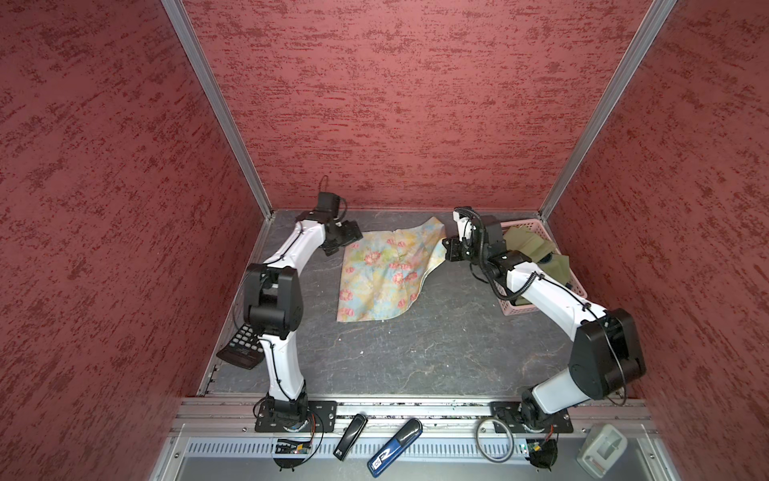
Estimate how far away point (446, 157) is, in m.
1.07
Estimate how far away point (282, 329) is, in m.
0.54
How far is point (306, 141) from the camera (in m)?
1.02
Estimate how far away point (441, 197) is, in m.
1.22
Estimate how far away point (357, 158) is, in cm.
106.8
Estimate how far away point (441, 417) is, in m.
0.77
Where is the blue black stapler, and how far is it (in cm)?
(409, 433), 68.1 cm
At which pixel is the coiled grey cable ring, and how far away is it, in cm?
(490, 417), 75.9 cm
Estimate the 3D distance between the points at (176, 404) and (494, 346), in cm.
88.6
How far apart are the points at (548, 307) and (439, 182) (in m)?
0.72
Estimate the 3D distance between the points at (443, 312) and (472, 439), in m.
0.34
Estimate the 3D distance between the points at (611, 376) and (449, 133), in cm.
79.9
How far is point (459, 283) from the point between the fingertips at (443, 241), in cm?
21.5
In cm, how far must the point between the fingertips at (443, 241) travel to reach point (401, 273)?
22.1
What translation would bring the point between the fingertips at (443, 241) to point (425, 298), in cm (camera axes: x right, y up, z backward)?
-4.4, -19.4, -10.1
